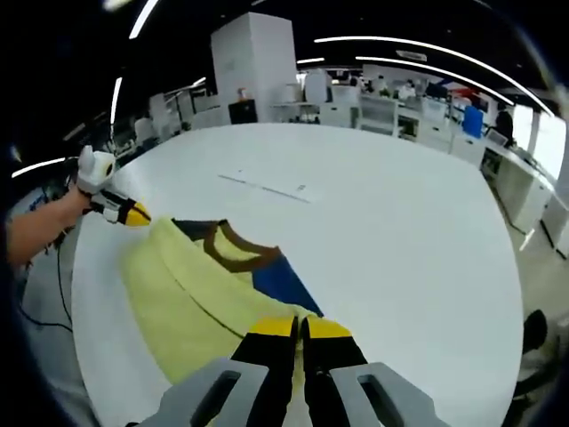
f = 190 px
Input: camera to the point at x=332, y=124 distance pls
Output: Roughly 77.4 inches
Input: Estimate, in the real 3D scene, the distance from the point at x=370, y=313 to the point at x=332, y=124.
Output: Roughly 88.5 inches
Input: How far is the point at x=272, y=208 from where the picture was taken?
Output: Roughly 13.0 inches
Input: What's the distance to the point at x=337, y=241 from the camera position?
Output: Roughly 10.0 inches
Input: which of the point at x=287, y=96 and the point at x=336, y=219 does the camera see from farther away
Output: The point at x=287, y=96
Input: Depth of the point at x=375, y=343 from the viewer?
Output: Roughly 5.5 inches
